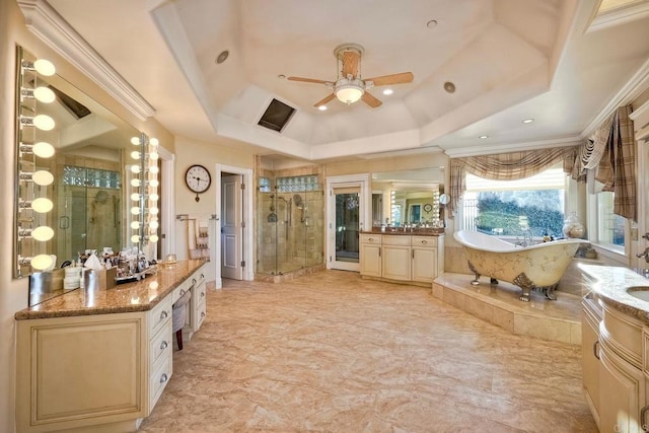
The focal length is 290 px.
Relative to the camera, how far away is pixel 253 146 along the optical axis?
4.90 meters

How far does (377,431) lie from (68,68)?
10.0ft

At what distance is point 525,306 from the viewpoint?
125 inches

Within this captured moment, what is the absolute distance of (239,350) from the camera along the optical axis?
262 centimetres

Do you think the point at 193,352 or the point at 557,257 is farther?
the point at 557,257

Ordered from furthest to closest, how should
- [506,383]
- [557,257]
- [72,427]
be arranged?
[557,257], [506,383], [72,427]

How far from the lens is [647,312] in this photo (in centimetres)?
105

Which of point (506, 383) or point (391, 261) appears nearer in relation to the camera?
point (506, 383)

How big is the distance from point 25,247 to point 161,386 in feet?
3.70

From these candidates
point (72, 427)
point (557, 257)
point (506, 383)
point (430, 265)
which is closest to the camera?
point (72, 427)

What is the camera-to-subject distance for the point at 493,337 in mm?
2918

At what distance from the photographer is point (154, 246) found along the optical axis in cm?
342

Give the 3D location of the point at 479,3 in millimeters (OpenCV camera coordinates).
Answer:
(1298, -1788, 2445)

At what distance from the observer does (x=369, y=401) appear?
1922 mm

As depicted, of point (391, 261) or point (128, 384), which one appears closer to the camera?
point (128, 384)

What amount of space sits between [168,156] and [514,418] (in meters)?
4.46

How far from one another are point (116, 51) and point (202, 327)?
8.56ft

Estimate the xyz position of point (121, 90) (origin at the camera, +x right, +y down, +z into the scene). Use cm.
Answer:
(-179, -111, 257)

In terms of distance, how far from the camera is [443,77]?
11.8 feet

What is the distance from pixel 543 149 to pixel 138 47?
4.99 m

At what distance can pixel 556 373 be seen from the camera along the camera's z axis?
2.25 m

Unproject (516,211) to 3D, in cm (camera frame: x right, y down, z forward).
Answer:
(307, -8, 465)

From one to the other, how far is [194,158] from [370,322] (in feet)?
11.4
